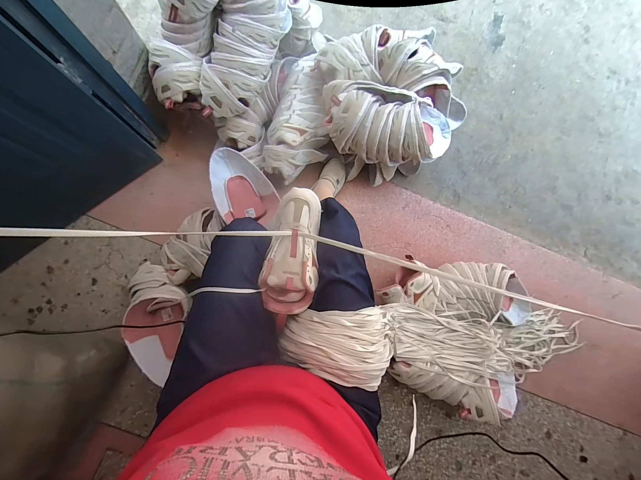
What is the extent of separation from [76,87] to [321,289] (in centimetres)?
67.3

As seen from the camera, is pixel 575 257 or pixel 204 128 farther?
pixel 575 257

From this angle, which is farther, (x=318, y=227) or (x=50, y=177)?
(x=50, y=177)

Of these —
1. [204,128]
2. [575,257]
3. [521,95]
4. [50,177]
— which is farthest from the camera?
[521,95]

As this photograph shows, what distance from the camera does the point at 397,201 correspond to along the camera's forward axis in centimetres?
99.0

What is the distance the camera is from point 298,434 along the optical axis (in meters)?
0.28

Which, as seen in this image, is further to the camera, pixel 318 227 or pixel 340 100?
pixel 340 100

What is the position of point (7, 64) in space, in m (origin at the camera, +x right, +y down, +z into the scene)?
(-0.562, -0.315, 0.494)

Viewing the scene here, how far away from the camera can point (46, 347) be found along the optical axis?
25.45 inches

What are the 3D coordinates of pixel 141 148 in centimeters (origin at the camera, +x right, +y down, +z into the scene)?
(-53.8, -27.4, 82.5)

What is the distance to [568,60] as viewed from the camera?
1.50 meters

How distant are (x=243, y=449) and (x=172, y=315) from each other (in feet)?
1.56

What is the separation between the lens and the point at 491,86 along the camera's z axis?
1294mm

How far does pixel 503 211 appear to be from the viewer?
3.591 feet

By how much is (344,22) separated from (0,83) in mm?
1231

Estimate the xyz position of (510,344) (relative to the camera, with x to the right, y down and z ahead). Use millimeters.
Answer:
(657, 364, 952)

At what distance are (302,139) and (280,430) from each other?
73.4cm

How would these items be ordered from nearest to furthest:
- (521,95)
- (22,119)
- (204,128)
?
(22,119)
(204,128)
(521,95)

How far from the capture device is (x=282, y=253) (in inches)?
18.85

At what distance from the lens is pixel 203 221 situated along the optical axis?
29.88 inches

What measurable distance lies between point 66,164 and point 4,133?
0.15 meters

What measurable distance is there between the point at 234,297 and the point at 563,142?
159.1cm

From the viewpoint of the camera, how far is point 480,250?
1016 mm
